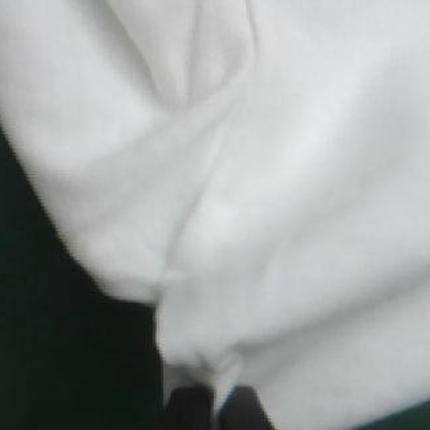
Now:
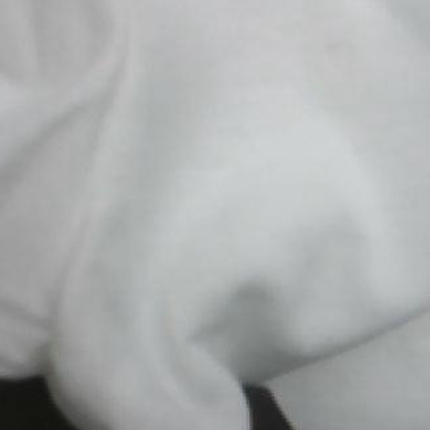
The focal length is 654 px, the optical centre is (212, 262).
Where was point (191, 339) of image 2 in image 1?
[290, 317]
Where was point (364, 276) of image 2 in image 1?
[393, 272]
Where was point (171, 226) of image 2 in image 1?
[274, 244]
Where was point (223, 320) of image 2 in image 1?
[307, 305]
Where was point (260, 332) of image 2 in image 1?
[329, 312]
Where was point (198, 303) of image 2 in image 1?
[293, 293]
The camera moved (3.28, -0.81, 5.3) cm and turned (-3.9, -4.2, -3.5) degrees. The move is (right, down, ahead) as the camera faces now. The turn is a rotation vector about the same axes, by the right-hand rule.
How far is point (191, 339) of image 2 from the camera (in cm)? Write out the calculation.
Match in image 1: (290, 317)
Lens distortion: small
With the camera's turn undone = (290, 317) rotated by (3.9, 4.2, 3.5) degrees = (337, 279)
Parallax in x = 337 - 191 = 146 px
Pixels from centre = 337 - 212 = 125 px
Depth = (focal length · move right - pixels from centre · move ahead) / parallax = (654 · 3.28 - 125 · 5.3) / 146 = (2145.12 - 662.5) / 146 = 1482.62 / 146 = 10.2 cm
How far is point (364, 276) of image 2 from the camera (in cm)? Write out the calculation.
Match in image 1: (393, 272)
Lens distortion: small
With the camera's turn undone = (393, 272) rotated by (3.9, 4.2, 3.5) degrees = (446, 240)
Parallax in x = 446 - 364 = 82 px
Pixels from centre = 446 - 212 = 234 px
Depth = (focal length · move right - pixels from centre · move ahead) / parallax = (654 · 3.28 - 234 · 5.3) / 82 = (2145.12 - 1240.2) / 82 = 904.92 / 82 = 11.0 cm
